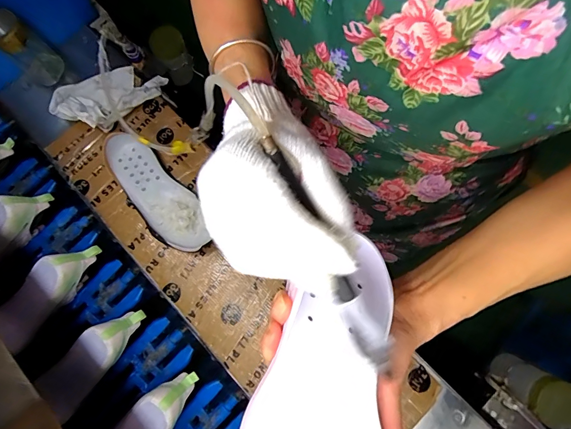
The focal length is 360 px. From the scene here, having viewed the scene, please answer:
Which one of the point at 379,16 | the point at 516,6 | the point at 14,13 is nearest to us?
the point at 516,6

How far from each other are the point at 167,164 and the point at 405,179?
429mm

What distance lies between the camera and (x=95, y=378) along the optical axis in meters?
0.540

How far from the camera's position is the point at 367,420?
0.230 meters

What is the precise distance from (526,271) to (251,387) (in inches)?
16.71

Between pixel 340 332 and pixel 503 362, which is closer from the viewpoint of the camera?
pixel 340 332

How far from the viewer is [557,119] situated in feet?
0.609

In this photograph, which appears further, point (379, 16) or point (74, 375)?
point (74, 375)

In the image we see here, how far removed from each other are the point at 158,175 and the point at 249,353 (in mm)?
336

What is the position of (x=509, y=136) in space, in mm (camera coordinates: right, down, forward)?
(129, -45, 211)

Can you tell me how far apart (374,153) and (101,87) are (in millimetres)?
548

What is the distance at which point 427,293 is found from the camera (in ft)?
0.971

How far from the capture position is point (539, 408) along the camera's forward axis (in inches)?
22.27

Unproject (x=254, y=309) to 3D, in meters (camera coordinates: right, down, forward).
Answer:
(-0.052, 0.156, 0.591)

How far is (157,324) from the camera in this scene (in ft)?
2.040

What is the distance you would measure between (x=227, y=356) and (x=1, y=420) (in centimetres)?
37.0

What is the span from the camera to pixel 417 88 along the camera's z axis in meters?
0.210

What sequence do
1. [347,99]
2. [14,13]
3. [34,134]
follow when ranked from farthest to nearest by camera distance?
[34,134] > [14,13] > [347,99]

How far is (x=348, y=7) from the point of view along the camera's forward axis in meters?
0.189

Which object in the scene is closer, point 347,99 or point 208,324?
point 347,99

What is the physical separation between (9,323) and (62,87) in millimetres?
423

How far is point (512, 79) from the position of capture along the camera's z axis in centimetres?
18.4

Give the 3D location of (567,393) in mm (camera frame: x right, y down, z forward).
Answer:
(417, 264, 566)
